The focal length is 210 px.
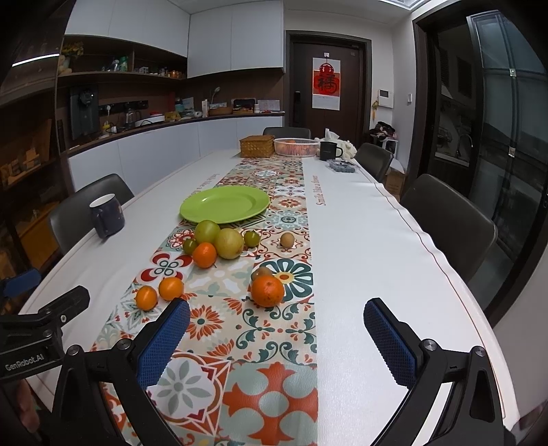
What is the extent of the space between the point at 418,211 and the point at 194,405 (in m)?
0.636

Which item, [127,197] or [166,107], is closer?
[127,197]

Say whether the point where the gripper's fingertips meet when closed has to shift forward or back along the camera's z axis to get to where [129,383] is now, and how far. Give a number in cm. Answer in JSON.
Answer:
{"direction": "back", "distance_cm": 8.7}

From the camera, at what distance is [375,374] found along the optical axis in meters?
0.174

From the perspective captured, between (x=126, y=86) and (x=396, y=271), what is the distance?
2.217 meters

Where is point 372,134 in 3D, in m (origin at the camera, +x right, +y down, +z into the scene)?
(1.052, -1.121, 1.963)

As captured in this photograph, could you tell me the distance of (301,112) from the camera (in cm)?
218.1

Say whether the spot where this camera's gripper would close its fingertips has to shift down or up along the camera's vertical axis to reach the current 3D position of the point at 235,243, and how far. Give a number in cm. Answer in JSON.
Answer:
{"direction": "up", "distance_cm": 2.5}

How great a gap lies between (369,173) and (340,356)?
86.7cm

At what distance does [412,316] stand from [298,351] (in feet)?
0.554

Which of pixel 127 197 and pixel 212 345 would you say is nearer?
pixel 212 345

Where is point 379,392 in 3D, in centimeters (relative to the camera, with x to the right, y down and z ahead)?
(10.6, 16.2, 15.5)

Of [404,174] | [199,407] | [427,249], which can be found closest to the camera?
[199,407]

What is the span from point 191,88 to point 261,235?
2.487 meters

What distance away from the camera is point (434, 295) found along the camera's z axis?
0.261 metres

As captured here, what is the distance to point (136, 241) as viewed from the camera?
0.385m

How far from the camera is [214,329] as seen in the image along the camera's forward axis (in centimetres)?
23.0

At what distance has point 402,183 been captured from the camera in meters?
1.791

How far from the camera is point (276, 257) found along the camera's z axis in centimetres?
35.1

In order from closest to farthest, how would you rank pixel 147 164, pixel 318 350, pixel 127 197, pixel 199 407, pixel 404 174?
pixel 199 407 < pixel 318 350 < pixel 127 197 < pixel 147 164 < pixel 404 174

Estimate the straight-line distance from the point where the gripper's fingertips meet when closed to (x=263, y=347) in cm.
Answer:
12.2

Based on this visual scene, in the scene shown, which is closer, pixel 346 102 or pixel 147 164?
pixel 147 164

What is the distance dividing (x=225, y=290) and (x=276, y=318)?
85mm

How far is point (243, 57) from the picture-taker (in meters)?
1.498

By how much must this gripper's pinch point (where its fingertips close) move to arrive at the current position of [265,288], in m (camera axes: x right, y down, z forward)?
(-0.015, 0.026, 0.119)

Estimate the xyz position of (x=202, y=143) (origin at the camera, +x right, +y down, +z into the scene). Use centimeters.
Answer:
(-79.6, -98.9, 201.7)

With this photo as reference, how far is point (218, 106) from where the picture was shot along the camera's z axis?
78.68 inches
